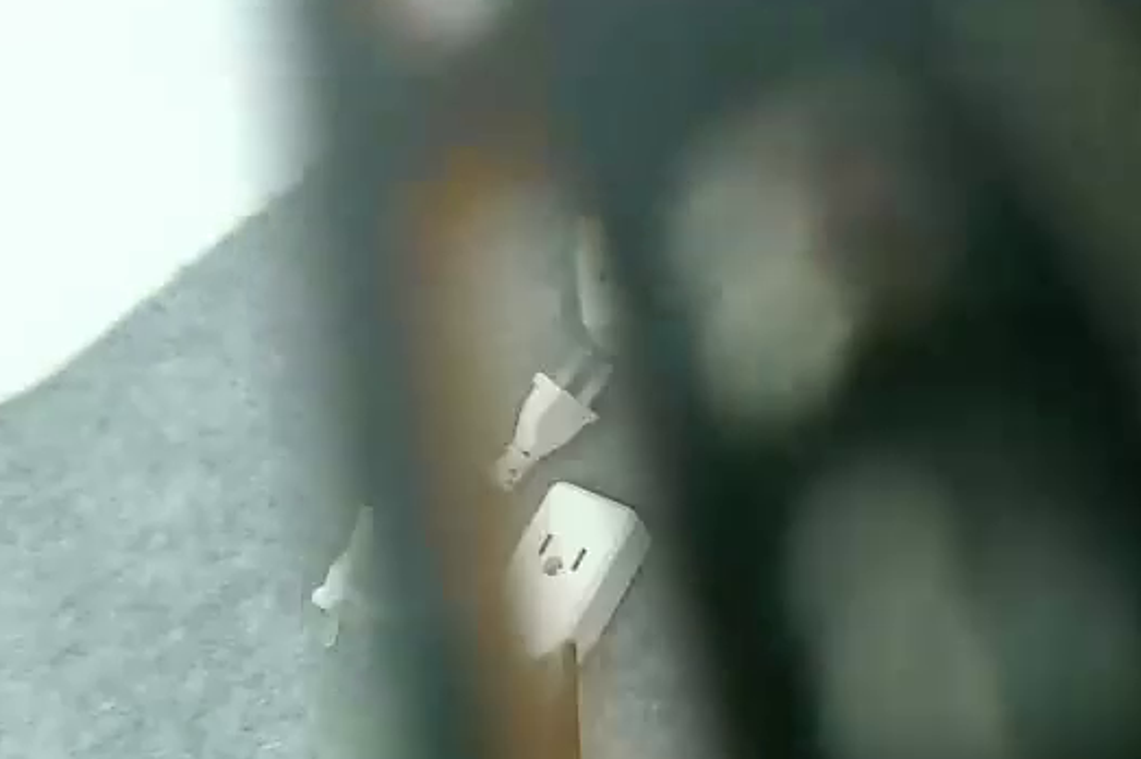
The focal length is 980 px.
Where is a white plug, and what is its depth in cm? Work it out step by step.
Pixel: (583, 548)
Edges: (516, 547), (618, 601)
Size in the image = sqrt((618 - 516)**2 + (601 - 547)**2) = 115 px
Actual size ~ 3.4 cm
Distance = focal length * actual size / size in the image = 980 * 3.4 / 115 = 29.0 cm
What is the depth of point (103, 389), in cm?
40.7
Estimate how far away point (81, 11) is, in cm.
35.7
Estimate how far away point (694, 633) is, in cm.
27.8
